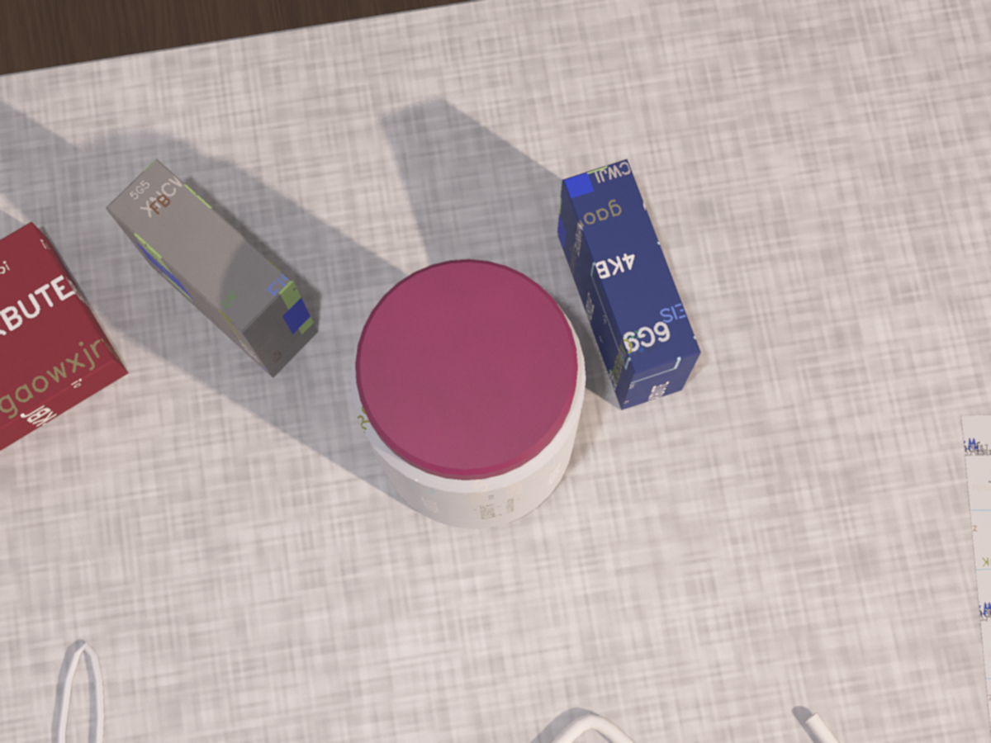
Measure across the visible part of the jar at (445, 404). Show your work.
Physical size ≈ 8.7 cm
Endpoints: (369, 443), (577, 339)
Apparent size = √((577 − 369)² + (443 − 339)²) = 233 px
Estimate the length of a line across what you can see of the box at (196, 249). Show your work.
Physical size ≈ 10.7 cm
Endpoints: (127, 186), (302, 347)
Apparent size = √((302 − 127)² + (347 − 186)²) = 238 px
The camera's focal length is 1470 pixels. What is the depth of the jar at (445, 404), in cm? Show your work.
Depth = focal length × physical size / apparent size = 1470 × 8.7 / 233 = 54.9 cm
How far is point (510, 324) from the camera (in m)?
0.543
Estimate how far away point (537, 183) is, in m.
0.692
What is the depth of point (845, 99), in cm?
70.0
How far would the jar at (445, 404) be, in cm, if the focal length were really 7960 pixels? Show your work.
Depth = focal length × physical size / apparent size = 7960 × 8.7 / 233 = 297.2 cm
